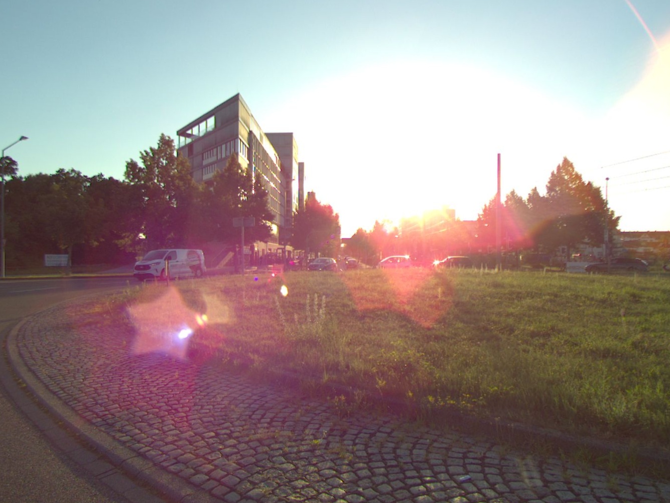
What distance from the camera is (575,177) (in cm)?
6970

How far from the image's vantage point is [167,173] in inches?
1837

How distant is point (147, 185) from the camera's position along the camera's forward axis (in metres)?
45.7

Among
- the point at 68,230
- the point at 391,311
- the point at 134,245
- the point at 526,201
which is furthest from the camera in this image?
the point at 526,201

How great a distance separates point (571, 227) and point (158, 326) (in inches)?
2698

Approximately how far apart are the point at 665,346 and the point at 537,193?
228ft

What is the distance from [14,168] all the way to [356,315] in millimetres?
75808

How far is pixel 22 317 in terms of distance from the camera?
11835mm

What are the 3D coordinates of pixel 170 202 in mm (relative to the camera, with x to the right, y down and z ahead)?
(-15606, -4558, 46663)

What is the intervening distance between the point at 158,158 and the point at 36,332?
1629 inches

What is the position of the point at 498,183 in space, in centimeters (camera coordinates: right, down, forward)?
(1189, -484, 3732)

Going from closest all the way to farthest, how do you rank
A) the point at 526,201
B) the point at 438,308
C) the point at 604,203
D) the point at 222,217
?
the point at 438,308 < the point at 222,217 < the point at 604,203 < the point at 526,201

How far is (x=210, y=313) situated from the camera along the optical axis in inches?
394

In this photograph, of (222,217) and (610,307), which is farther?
(222,217)

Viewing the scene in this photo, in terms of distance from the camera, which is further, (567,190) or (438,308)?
(567,190)

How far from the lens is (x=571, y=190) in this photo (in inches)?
2763

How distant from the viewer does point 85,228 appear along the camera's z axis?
134ft

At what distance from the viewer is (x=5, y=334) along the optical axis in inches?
353

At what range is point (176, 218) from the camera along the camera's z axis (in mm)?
45726

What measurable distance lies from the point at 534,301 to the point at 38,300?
1553 centimetres

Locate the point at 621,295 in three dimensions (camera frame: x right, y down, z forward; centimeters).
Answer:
(684, 103, 1244)

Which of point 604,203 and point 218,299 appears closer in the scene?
point 218,299

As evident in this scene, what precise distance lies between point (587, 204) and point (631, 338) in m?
69.0
